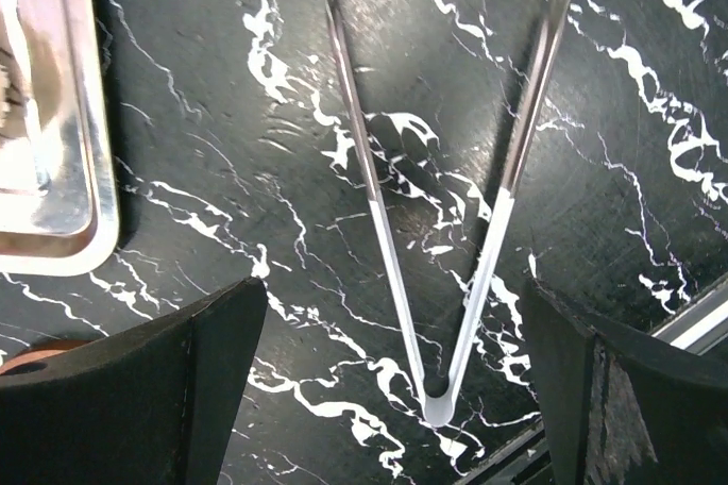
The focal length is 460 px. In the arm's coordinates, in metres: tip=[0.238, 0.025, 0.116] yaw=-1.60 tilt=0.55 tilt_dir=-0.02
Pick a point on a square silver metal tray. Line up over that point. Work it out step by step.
Square silver metal tray: at (39, 187)
Where the gripper would land: (397, 202)
Gap right in the picture: about -0.189 m
Gap up in the picture: about 0.009 m
Picture right, in the arm's axes = (cos(yaw), sin(yaw)) = (cos(-1.60), sin(-1.60)) = (-0.029, -1.000)
Picture up, in the arm's axes = (-sin(yaw), cos(yaw)) = (1.000, -0.029)
Move = gap right * picture right + gap up * picture up = -0.189 * (-0.029, -1.000) + 0.009 * (1.000, -0.029) = (0.014, 0.189) m
New position = tip + move = (0.238, 0.025) + (0.014, 0.189) = (0.252, 0.214) m
Length of the move = sqrt(0.014^2 + 0.189^2) = 0.190 m
Already lined up (within 0.02 m)? 0.190 >= 0.02, so no
